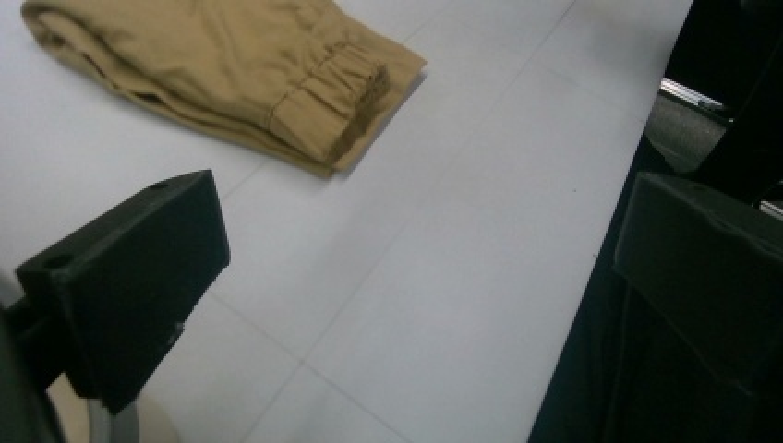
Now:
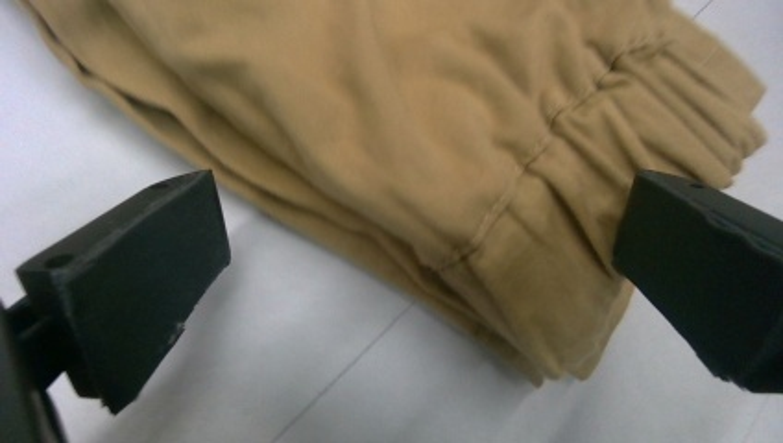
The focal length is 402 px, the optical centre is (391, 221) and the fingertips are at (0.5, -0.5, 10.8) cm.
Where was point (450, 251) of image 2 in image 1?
[266, 112]
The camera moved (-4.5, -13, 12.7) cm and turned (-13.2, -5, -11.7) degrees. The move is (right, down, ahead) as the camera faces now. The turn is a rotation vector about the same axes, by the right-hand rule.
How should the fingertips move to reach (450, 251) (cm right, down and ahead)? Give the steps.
Same point in image 1: (266, 112)
Lens distortion: small
Corrected for the turn = (266, 112) rotated by (13.2, 5, 11.7) degrees = (329, -14)
Shift in y = -14 - 251 = -265 px
Pixels from centre = -14 - 221 = -235 px
Depth = (focal length * move down - pixels from centre * move ahead) / shift = (402 * (-13) - (-235) * 12.7) / (-265) = (-5226 - (-2984.5)) / (-265) = -2241.5 / (-265) = 8.5 cm
Right of the camera = (x - centre x) * depth / focal length = (450 - 391) * 8.5 / 402 = 1.2 cm
Down from the camera = (y - centre y) * depth / focal length = (251 - 221) * 8.5 / 402 = 0.6 cm
Offset = (right, down, depth) - fingertips = (1.2, 0.6, 8.5) - (0.5, -0.5, 10.8) = (0.7, 1.1, -2.3) cm
Is that point where the fingertips would close? maybe
